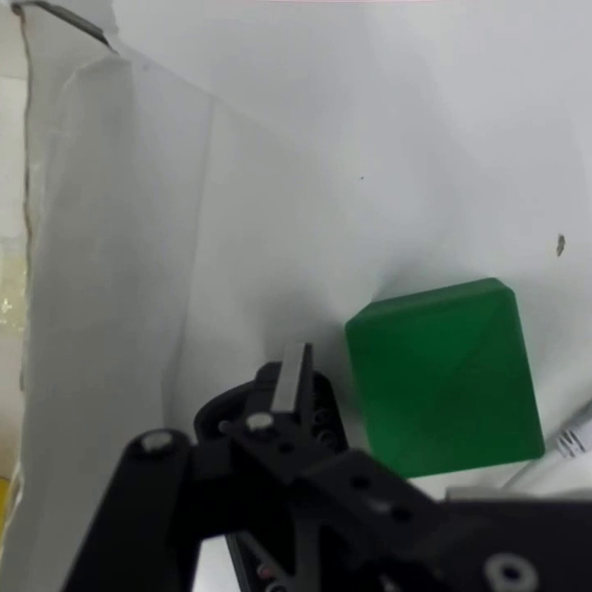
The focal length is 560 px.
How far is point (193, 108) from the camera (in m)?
0.215
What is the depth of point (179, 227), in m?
0.206
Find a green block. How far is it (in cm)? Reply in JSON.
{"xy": [439, 363], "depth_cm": 17.2}
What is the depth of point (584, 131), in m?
0.196
